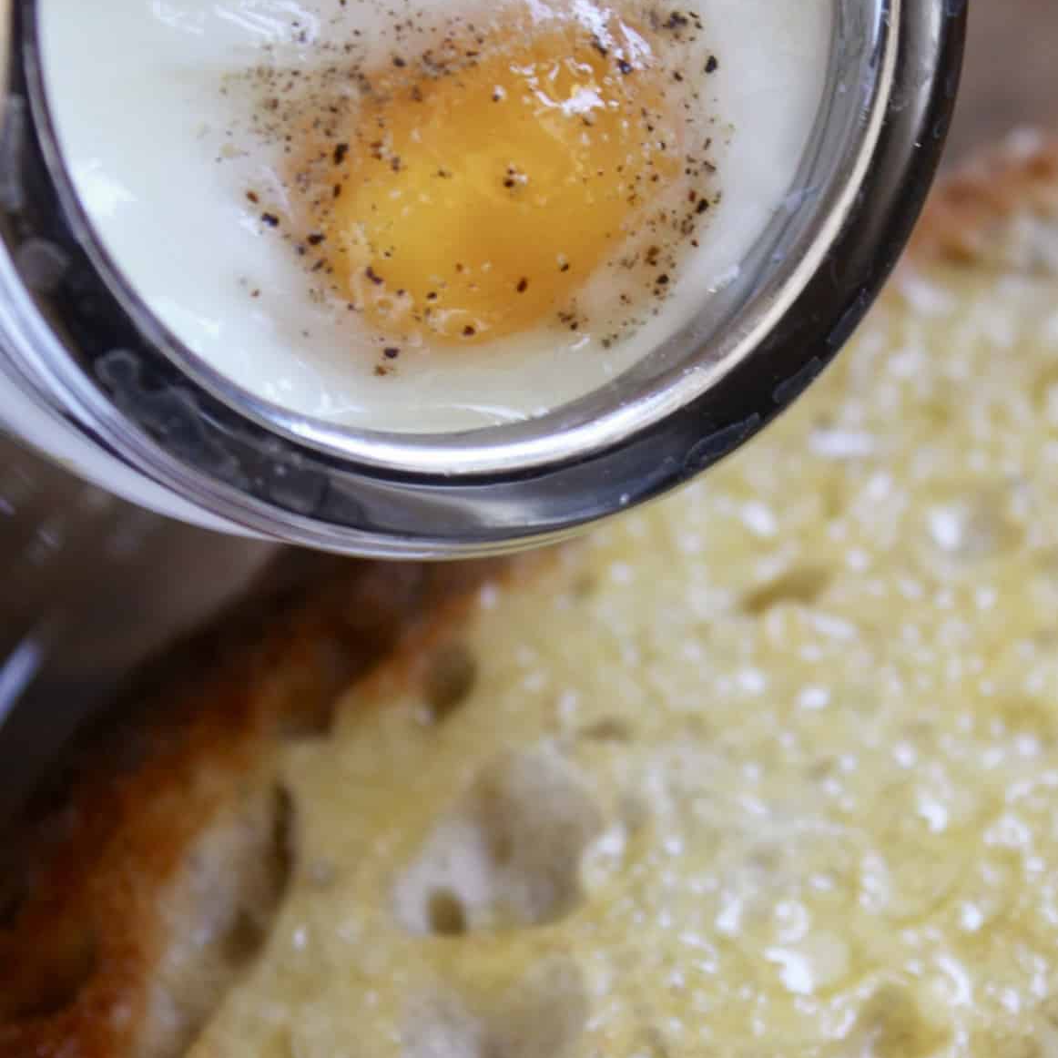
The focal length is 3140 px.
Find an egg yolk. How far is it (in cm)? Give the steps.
Pixel: (495, 177)
Endpoints: (326, 282), (665, 71)
Size in the image = √((665 − 326)² + (282 − 71)²) = 399 px
Actual size ≈ 2.4 cm
Distance from the camera = focal length × actual size ÷ size in the image = 3140 × 2.4 ÷ 399 = 18.9 cm
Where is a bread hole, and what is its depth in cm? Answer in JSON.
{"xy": [216, 924], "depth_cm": 22.2}
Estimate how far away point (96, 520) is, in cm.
25.0
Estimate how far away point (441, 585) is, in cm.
23.2
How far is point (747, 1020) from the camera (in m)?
0.214
